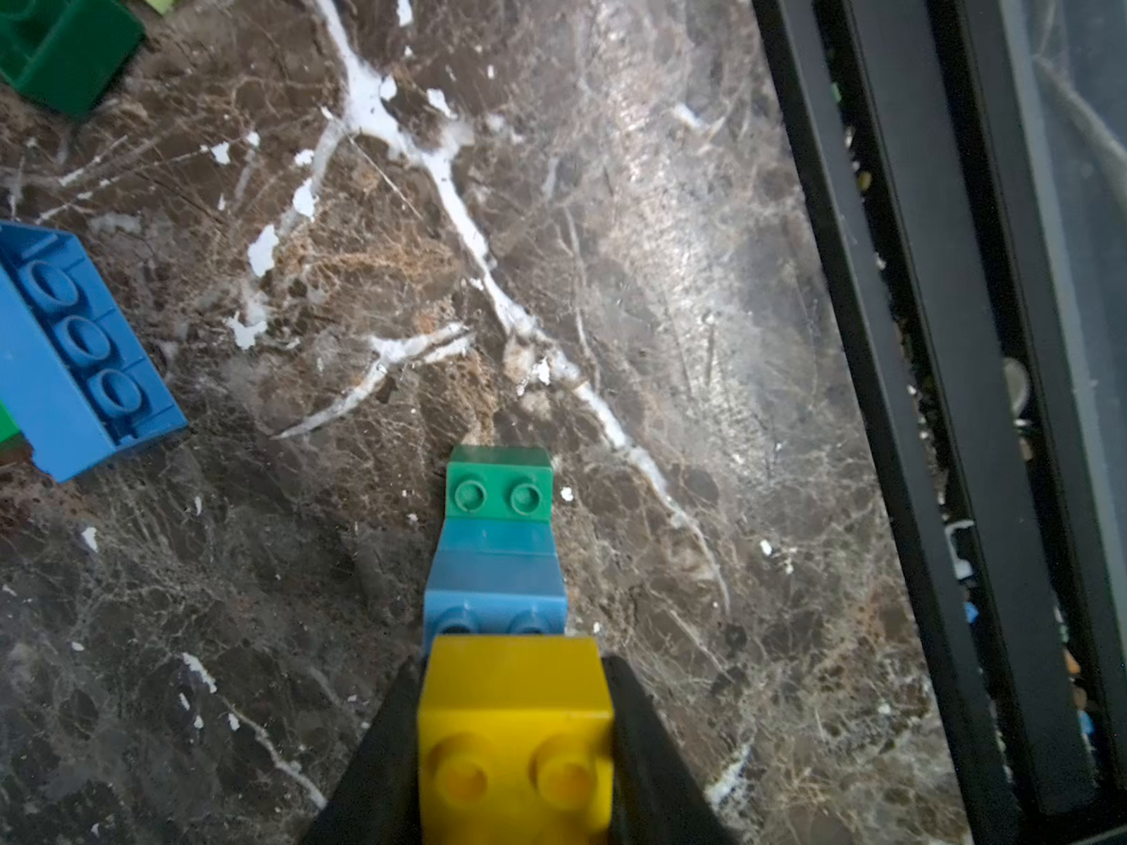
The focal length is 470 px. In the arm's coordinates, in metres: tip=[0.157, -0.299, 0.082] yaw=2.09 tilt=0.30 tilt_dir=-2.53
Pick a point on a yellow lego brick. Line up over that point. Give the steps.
Yellow lego brick: at (513, 705)
Where the gripper would land: (505, 677)
Offset right in the image ≈ 0.002 m
Offset up in the image ≈ 0.009 m (measured in the arm's xy plane; from this camera angle, the point appears below the landing spot)
Image right, in the arm's axes = (cos(yaw), sin(yaw)) = (cos(2.09), sin(2.09)) = (-0.496, 0.868)
Image up, in the arm's axes = (-sin(yaw), cos(yaw)) = (-0.868, -0.496)
Move = offset right * image right + offset up * image up = 0.002 * (-0.496, 0.868) + 0.009 * (-0.868, -0.496) = (-0.009, -0.003) m
Target = tip + move = (0.157, -0.299) + (-0.009, -0.003) = (0.148, -0.302) m
Distance to move = sqrt((-0.009)^2 + (-0.003)^2) = 0.009 m
Lined up before moving (within 0.02 m)? 0.009 < 0.02, so yes
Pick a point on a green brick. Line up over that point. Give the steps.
Green brick: at (499, 479)
Where the gripper would land: (505, 677)
Offset right in the image ≈ -0.003 m
Offset up in the image ≈ 0.025 m
Image right, in the arm's axes = (cos(yaw), sin(yaw)) = (cos(2.09), sin(2.09)) = (-0.496, 0.868)
Image up, in the arm's axes = (-sin(yaw), cos(yaw)) = (-0.868, -0.496)
Move = offset right * image right + offset up * image up = -0.003 * (-0.496, 0.868) + 0.025 * (-0.868, -0.496) = (-0.020, -0.015) m
Target = tip + move = (0.157, -0.299) + (-0.020, -0.015) = (0.137, -0.314) m
Distance to move = sqrt((-0.020)^2 + (-0.015)^2) = 0.025 m
Lined up before moving (within 0.02 m)? 0.025 >= 0.02, so no
